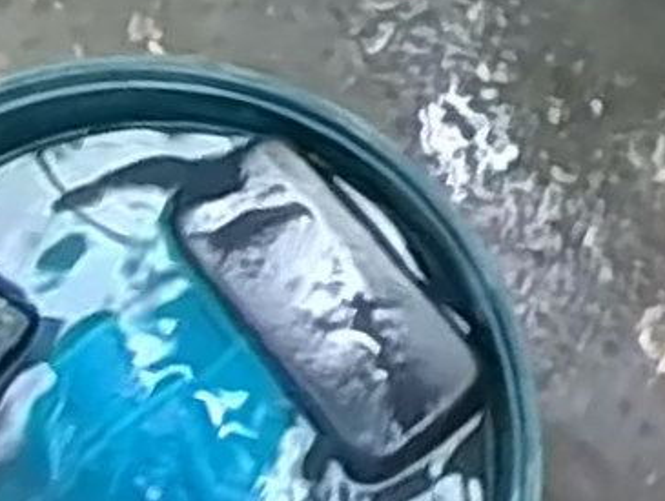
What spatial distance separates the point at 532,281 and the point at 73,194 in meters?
0.367

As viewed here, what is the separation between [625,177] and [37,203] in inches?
17.06

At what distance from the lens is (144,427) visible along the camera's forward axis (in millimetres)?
592

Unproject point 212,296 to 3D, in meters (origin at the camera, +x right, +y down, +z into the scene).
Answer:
(-0.049, 0.019, 0.598)

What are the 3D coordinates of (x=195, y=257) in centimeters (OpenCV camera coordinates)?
(-5.5, 0.3, 58.6)

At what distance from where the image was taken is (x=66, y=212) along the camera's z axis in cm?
59.4

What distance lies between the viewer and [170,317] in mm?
602

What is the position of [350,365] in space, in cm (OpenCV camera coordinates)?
(0.7, 4.5, 57.1)

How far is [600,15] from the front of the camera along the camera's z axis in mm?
926

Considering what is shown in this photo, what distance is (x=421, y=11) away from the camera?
0.921m

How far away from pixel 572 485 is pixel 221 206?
1.228 feet

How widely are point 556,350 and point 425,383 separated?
316 millimetres

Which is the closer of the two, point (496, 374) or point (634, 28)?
point (496, 374)

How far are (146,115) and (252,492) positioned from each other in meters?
0.159

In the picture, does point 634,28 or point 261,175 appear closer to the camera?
point 261,175

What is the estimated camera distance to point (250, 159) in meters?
0.588

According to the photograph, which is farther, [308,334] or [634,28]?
[634,28]

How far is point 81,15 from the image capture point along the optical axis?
0.923 metres

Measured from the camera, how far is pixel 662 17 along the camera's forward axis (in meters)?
0.923

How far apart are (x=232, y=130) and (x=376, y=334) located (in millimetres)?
101

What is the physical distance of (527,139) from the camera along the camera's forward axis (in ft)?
2.970
